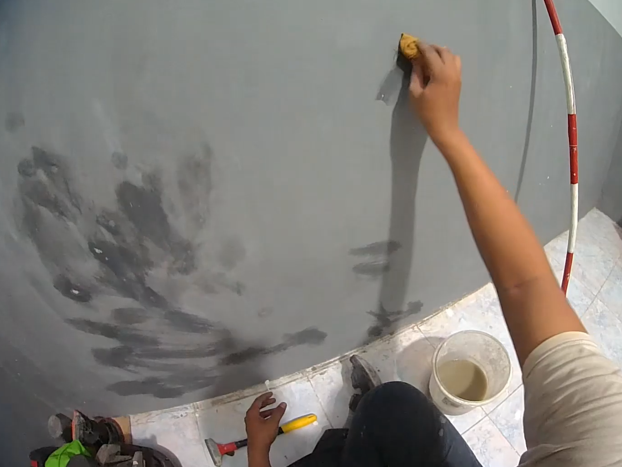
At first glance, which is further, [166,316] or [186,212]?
[166,316]

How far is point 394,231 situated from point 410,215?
0.050 meters

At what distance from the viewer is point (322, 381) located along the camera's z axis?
0.747 metres

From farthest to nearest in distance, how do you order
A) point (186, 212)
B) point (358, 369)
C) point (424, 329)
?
point (424, 329) → point (358, 369) → point (186, 212)

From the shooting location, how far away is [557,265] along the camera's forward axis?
0.894 m

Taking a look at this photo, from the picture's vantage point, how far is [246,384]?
0.737 meters

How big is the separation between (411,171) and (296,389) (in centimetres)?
67.2

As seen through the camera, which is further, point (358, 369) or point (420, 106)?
point (358, 369)

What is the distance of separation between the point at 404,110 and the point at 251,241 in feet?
1.134

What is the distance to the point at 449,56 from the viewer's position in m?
0.314

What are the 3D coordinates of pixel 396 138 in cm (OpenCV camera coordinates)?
(14.6, -16.7, 45.2)

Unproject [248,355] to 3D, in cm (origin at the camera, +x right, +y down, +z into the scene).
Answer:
(-16.7, 31.0, 66.0)

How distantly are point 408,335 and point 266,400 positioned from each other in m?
0.489

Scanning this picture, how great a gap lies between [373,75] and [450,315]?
806 mm

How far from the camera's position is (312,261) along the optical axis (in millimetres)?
548

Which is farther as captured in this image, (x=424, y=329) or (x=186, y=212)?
(x=424, y=329)

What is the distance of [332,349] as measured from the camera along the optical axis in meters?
0.777

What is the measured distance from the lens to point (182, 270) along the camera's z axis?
46.3 centimetres

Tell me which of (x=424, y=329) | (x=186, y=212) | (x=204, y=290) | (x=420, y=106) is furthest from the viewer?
(x=424, y=329)

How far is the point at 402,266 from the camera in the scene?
25.68 inches

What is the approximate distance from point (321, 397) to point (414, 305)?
0.393 metres

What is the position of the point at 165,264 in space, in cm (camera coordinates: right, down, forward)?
(-25.9, 5.3, 44.4)

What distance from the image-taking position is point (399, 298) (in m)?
0.732
